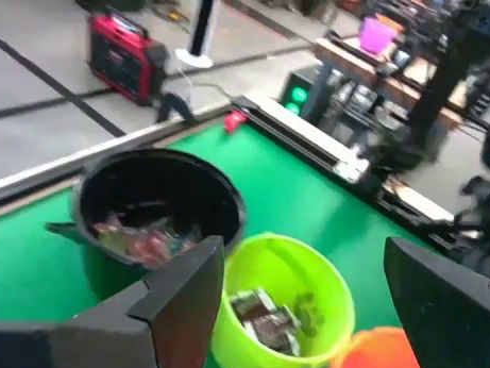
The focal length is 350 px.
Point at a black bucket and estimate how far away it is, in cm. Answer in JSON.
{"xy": [149, 184], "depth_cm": 44.0}
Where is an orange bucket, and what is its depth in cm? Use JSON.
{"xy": [375, 360], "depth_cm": 35.8}
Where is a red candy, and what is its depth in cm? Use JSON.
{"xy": [234, 118], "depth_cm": 77.9}
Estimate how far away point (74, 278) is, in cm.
40.4
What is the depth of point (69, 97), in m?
2.084
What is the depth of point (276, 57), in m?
3.868
